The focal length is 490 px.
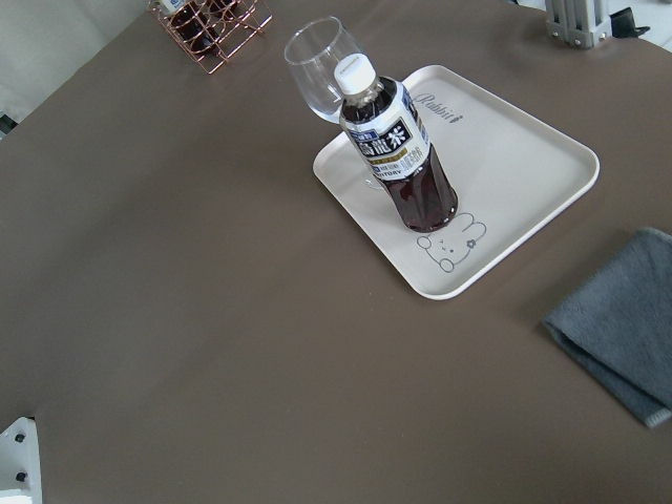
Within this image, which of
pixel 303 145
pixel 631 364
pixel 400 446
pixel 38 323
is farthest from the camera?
pixel 38 323

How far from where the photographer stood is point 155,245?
772 millimetres

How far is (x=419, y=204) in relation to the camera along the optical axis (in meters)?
0.491

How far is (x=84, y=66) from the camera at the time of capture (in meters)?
1.403

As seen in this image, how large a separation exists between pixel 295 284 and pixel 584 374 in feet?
1.066

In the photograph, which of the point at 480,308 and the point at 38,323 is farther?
the point at 38,323

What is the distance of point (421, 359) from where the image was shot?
0.465m

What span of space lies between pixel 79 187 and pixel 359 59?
83.3cm

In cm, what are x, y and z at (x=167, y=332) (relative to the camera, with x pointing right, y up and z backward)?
(-22.9, -11.0, -65.4)

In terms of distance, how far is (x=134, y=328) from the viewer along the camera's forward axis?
2.265 ft

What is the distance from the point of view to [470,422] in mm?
415

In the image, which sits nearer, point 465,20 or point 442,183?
point 442,183

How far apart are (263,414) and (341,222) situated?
0.244 metres

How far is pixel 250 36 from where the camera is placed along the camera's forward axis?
39.26 inches

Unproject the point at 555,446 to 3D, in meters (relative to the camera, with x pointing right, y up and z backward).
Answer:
(0.170, -0.152, -0.376)

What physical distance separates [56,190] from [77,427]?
0.615 meters

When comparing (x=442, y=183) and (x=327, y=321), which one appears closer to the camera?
(x=442, y=183)

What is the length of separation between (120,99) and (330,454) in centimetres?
102.4

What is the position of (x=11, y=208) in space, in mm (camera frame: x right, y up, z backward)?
(-759, 98, -1125)

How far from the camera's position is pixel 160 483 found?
0.534 metres

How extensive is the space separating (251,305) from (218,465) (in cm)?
18.6

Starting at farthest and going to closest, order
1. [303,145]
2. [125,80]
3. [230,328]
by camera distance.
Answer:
[125,80], [303,145], [230,328]

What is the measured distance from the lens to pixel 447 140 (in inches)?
23.28
